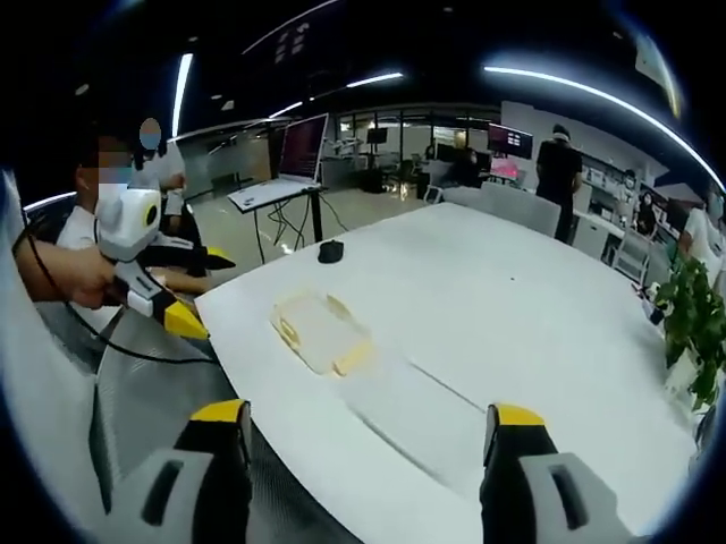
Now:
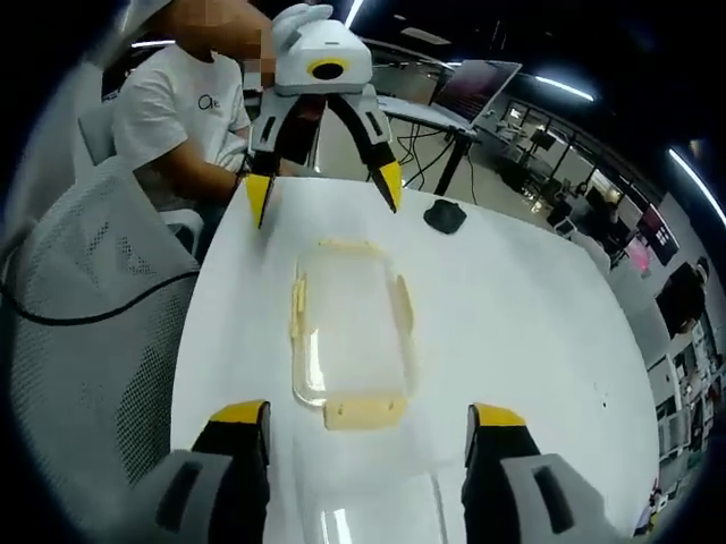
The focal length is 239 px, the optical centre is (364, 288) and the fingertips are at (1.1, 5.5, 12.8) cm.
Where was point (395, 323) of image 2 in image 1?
[340, 317]
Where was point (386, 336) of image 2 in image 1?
[339, 325]
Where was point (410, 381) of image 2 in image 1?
[365, 335]
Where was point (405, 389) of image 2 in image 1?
[366, 340]
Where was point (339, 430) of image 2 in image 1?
[347, 373]
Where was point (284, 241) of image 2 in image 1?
[249, 319]
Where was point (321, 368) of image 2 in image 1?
[319, 354]
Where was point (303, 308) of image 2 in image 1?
[293, 332]
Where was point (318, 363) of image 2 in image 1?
[315, 352]
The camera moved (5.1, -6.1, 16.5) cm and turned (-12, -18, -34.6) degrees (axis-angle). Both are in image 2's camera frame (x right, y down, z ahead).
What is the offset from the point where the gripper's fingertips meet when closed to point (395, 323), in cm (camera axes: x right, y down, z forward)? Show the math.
Match in image 1: (340, 317)
Lens distortion: small
Without the rotation = (340, 317) rotated by (12, 18, 34.6) degrees = (414, 273)
Parallax in y = 273 - 323 = -50 px
Pixels from centre = 273 - 288 = -15 px
Depth = (focal length * move down - pixels from centre * move ahead) / parallax = (239 * (-6.1) - (-15) * 16.5) / (-50) = (-1457.9 - (-247.5)) / (-50) = -1210.4 / (-50) = 24.2 cm
Right of the camera = (x - centre x) * depth / focal length = (395 - 364) * 24.2 / 239 = 3.1 cm
Down from the camera = (y - centre y) * depth / focal length = (323 - 288) * 24.2 / 239 = 3.5 cm
Offset = (right, down, depth) - fingertips = (3.1, 3.5, 24.2) - (1.1, 5.5, 12.8) = (2.0, -2.0, 11.4) cm
If I closed now, would that point be between the fingertips? no
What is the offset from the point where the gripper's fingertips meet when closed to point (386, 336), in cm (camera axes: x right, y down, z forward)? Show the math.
Match in image 1: (339, 325)
Lens distortion: small
Without the rotation = (339, 325) rotated by (12, 18, 34.6) degrees = (409, 279)
Parallax in y = 279 - 336 = -57 px
Pixels from centre = 279 - 288 = -9 px
Depth = (focal length * move down - pixels from centre * move ahead) / parallax = (239 * (-6.1) - (-9) * 16.5) / (-57) = (-1457.9 - (-148.5)) / (-57) = -1309.4 / (-57) = 23.0 cm
Right of the camera = (x - centre x) * depth / focal length = (386 - 364) * 23.0 / 239 = 2.1 cm
Down from the camera = (y - centre y) * depth / focal length = (336 - 288) * 23.0 / 239 = 4.6 cm
Offset = (right, down, depth) - fingertips = (2.1, 4.6, 23.0) - (1.1, 5.5, 12.8) = (1.0, -0.9, 10.2) cm
If I closed now, would that point be between the fingertips? no
